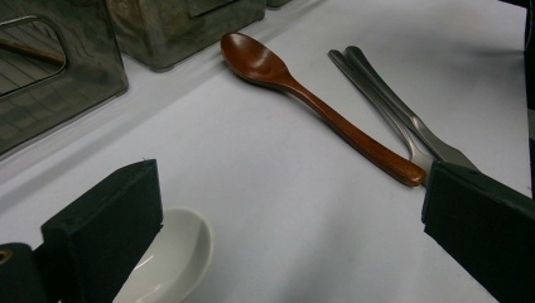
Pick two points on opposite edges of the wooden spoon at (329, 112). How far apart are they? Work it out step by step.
Actual span: about 17.7 cm
Edge pixels: (220, 39), (424, 175)
Apparent span = sqrt((424 - 220)^2 + (175 - 39)^2) = 245 px
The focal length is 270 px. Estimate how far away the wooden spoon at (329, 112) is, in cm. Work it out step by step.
Distance = focal length * actual span / apparent span = 270 * 17.7 / 245 = 19.5 cm
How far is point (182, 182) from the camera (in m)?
0.151
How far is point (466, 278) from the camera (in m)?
0.132
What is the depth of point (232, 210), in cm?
14.3
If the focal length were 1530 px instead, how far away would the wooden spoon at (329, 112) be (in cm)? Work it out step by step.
Distance = focal length * actual span / apparent span = 1530 * 17.7 / 245 = 110.5 cm
